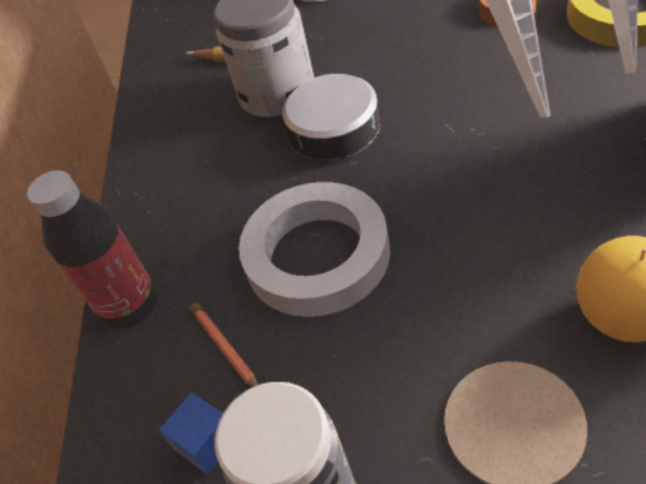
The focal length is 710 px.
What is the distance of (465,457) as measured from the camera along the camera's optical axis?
439mm

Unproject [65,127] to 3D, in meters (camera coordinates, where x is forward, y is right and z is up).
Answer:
(1.041, -0.376, 0.168)

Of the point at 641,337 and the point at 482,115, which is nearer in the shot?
the point at 641,337

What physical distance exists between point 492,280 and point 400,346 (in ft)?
0.284

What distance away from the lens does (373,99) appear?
2.051ft

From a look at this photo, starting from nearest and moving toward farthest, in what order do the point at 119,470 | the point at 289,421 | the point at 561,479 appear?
the point at 289,421 → the point at 561,479 → the point at 119,470

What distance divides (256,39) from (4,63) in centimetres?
43.8

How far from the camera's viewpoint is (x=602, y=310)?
1.459ft

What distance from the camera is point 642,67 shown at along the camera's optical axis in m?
0.641

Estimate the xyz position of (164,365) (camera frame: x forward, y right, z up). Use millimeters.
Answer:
(526, -117, -92)

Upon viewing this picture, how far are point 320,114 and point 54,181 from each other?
0.242 metres

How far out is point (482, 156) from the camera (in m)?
0.606

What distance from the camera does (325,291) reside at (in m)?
0.514

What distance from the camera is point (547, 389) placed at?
45.8cm

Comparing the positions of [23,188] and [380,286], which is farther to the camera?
[23,188]

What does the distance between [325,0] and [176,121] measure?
0.741ft

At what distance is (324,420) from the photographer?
34.9 cm

